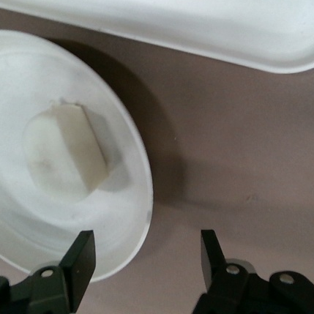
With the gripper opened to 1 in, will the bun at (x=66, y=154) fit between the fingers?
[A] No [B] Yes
A
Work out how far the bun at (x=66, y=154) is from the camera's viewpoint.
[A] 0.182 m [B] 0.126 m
A
